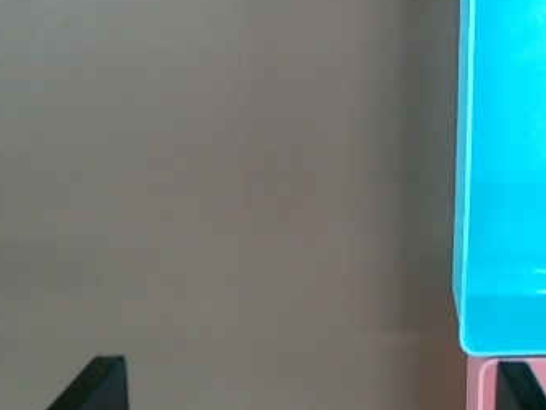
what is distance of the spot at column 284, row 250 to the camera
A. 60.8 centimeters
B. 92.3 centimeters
A
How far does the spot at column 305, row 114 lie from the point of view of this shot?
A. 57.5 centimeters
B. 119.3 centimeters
A
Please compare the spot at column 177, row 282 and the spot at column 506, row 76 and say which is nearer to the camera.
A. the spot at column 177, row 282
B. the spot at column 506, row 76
B
